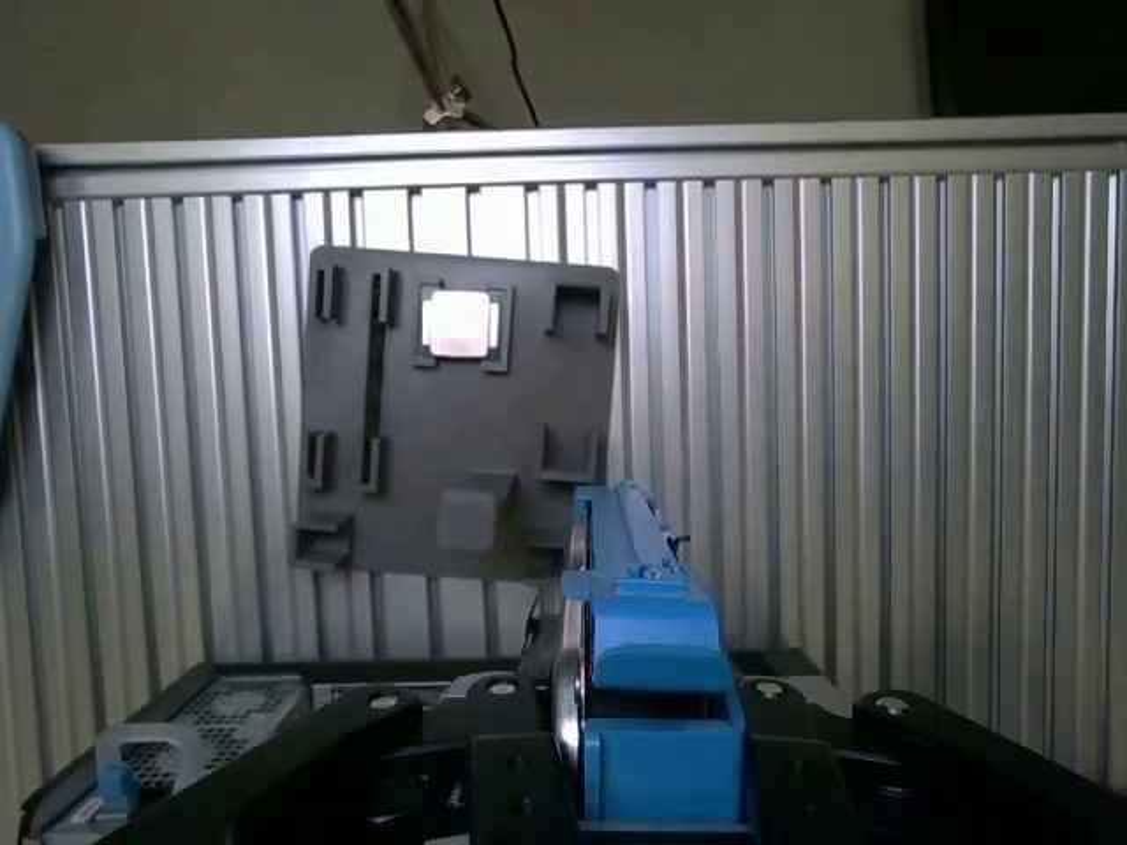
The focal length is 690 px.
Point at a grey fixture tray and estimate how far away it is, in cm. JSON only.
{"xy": [460, 374], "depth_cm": 46.1}
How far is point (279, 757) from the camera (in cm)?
8.3
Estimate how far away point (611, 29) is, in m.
1.22
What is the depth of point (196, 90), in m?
1.22
